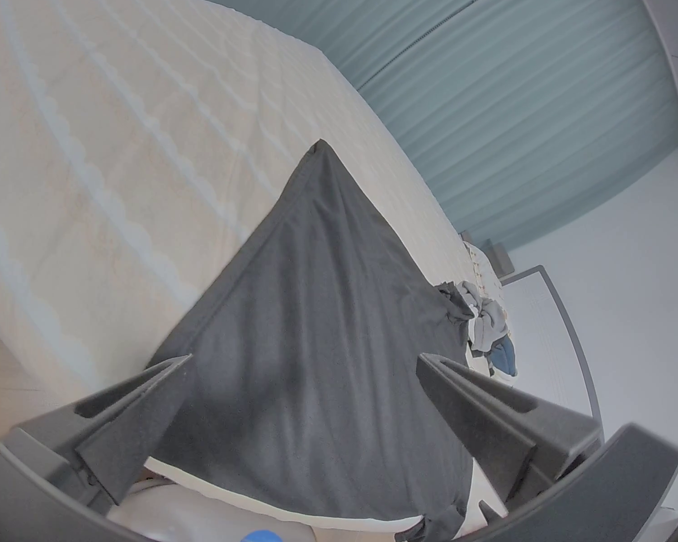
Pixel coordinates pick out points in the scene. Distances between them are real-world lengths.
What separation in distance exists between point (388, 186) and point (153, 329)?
0.586 metres

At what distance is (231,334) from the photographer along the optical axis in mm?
145

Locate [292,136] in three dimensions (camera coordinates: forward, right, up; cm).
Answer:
(31.4, -6.6, 20.2)

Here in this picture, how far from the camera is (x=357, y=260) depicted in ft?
0.999

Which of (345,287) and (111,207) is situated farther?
(345,287)

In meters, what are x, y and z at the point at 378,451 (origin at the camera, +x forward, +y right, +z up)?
(0.213, 0.046, -0.187)

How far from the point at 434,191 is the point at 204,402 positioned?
1.824 meters

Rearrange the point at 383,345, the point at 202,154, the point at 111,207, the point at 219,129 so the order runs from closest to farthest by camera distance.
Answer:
the point at 111,207 < the point at 202,154 < the point at 219,129 < the point at 383,345

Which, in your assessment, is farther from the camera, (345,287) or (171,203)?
(345,287)

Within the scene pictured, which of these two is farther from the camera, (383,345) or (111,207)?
(383,345)

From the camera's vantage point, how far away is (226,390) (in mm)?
129

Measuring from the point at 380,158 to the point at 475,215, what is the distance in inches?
55.31

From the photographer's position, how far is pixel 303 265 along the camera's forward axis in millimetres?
222

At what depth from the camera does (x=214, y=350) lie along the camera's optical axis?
5.21 inches

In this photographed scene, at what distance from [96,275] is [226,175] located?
0.474 feet

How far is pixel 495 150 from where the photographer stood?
132.3 centimetres

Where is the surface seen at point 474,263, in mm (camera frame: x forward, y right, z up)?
(1445, 882, 34)

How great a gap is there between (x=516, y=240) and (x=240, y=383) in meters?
2.274

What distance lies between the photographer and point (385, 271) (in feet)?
1.176

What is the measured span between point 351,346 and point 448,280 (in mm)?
587

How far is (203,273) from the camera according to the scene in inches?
5.91

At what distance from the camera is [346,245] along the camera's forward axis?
11.59 inches

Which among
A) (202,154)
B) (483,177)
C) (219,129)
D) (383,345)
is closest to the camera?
(202,154)
